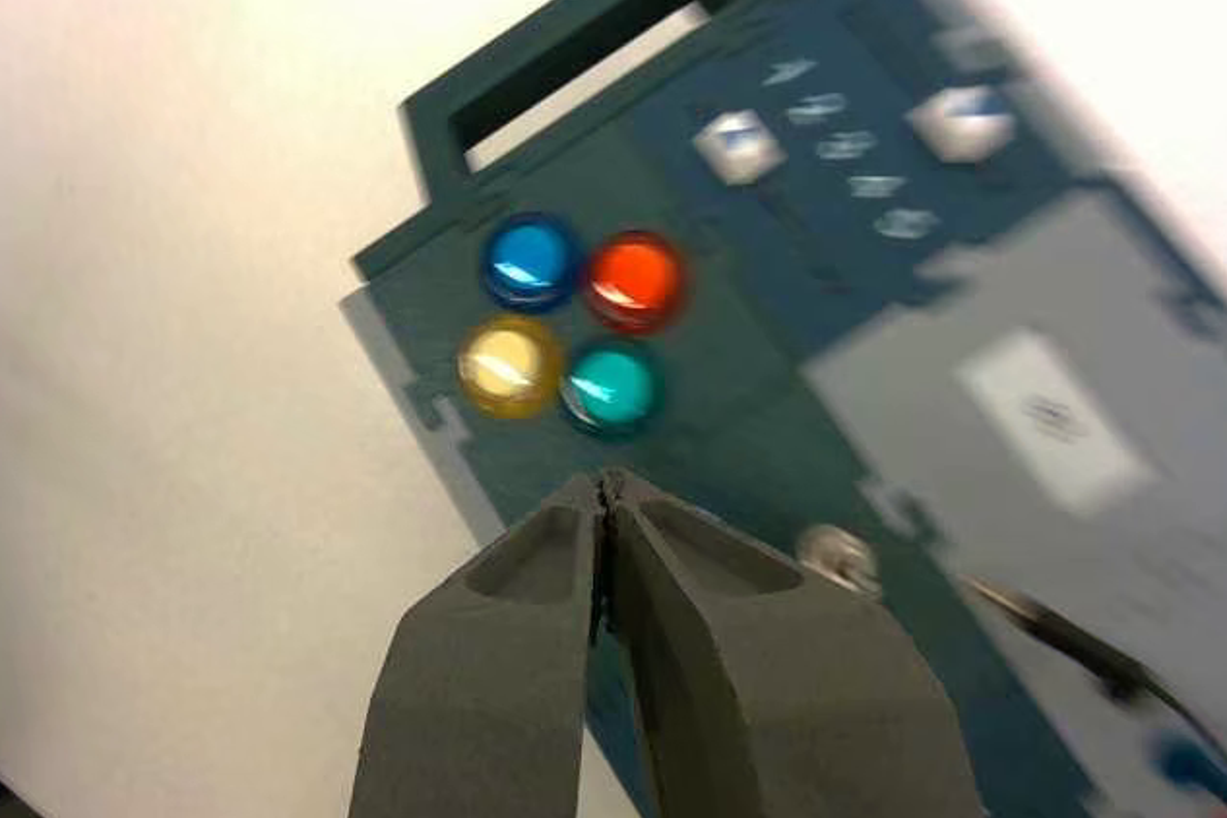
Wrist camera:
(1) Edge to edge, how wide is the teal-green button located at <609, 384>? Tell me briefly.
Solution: About 1.1 in, judging by the image.
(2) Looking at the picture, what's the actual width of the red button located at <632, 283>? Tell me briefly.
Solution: Something like 1.1 in.
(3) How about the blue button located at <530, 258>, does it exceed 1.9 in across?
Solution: no
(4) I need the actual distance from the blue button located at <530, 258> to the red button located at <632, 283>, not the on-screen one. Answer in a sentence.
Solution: It comes to 1.3 in.
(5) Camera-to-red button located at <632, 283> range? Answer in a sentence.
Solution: I'd say 9.6 in.
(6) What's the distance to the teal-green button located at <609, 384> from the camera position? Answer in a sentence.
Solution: Its depth is about 9.5 in.
